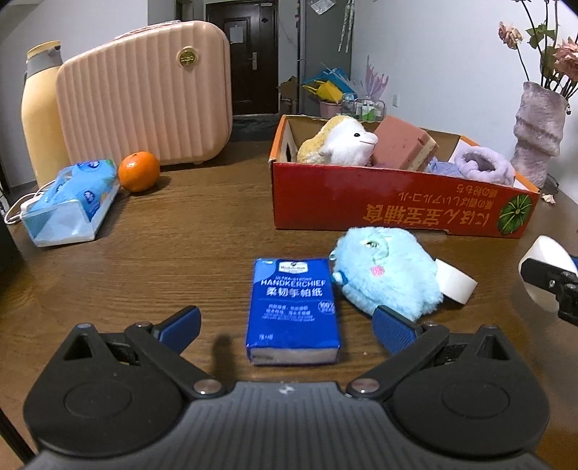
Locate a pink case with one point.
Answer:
(145, 94)

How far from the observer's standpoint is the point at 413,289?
0.159 m

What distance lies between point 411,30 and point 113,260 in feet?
6.061

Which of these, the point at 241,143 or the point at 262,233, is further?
the point at 241,143

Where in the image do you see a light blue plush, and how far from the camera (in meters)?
(387, 269), 0.171 meters

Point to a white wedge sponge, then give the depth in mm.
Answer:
(455, 284), 170 mm

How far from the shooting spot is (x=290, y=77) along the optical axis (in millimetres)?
3947

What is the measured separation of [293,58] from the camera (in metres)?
3.742

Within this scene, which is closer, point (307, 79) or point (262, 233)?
point (262, 233)

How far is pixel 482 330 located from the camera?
0.263 feet

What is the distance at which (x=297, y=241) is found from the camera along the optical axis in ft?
0.832

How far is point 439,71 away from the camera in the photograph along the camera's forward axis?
1013 mm

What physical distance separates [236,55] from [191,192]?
177.99 inches

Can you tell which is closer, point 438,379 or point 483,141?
point 438,379

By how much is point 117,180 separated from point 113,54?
201mm

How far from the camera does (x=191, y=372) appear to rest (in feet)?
0.216

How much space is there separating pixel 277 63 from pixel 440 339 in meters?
4.764

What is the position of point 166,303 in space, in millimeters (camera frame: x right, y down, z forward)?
(-94, 48, 191)

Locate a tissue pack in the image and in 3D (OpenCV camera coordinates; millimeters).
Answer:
(89, 182), at (-239, -71, 256)

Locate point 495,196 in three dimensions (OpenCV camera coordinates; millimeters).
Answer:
(223, -49, 225)

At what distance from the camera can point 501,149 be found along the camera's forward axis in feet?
2.382

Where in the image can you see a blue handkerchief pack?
[293, 307]

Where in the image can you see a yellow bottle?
(40,108)
